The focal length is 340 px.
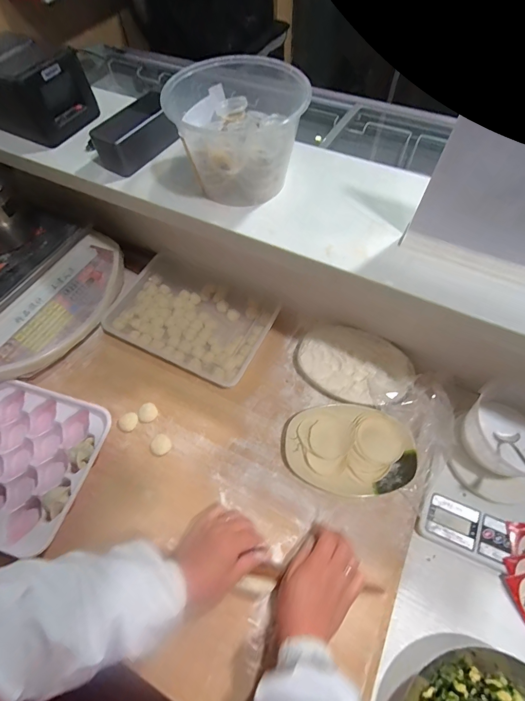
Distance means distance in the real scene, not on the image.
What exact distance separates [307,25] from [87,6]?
127.2 centimetres

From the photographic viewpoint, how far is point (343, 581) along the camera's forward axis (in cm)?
42.4

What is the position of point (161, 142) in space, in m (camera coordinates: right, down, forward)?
(-0.146, -0.303, 0.492)

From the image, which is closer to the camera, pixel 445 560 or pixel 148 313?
pixel 445 560

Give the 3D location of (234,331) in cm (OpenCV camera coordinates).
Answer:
(-5.4, -3.7, 65.0)

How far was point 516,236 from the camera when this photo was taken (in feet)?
1.227

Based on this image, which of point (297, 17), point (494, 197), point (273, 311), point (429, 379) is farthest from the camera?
point (297, 17)

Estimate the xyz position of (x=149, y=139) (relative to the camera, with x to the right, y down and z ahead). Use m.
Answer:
(-0.159, -0.297, 0.476)

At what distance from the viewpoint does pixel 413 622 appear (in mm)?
460

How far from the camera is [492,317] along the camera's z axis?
371 millimetres

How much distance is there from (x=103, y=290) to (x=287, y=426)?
0.428 m

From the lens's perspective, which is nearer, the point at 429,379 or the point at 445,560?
the point at 445,560

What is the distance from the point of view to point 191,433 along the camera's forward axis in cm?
56.7

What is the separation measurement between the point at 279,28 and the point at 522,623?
77.28 inches

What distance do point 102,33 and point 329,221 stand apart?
1.377 metres

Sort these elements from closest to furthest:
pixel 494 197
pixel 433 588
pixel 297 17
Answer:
pixel 494 197, pixel 433 588, pixel 297 17

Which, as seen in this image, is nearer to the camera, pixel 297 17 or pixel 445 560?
pixel 445 560

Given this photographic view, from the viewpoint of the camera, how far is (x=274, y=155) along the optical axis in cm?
39.8

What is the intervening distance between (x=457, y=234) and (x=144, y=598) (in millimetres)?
529

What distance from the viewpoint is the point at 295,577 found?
426 millimetres

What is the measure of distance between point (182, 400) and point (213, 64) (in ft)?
1.572

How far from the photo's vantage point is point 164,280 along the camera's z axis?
0.724 metres

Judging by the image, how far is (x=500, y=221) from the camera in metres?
0.369
